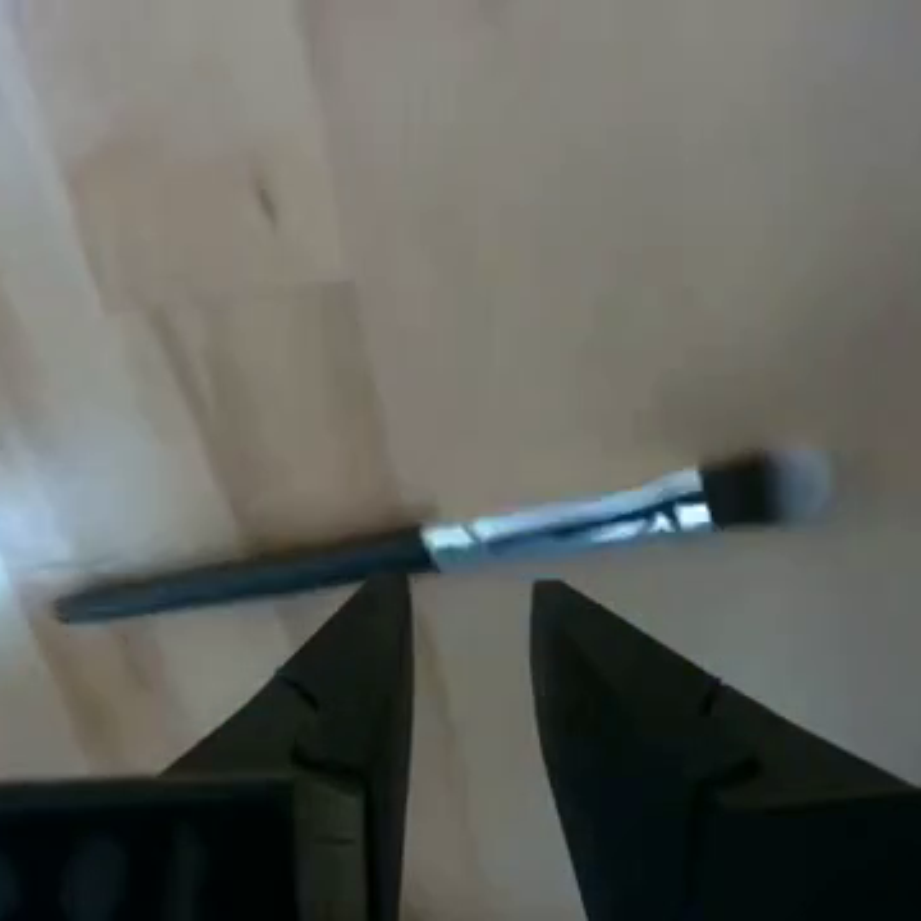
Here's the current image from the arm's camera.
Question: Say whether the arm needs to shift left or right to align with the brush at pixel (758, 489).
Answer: Right

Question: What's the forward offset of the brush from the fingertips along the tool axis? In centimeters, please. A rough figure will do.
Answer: 1 cm

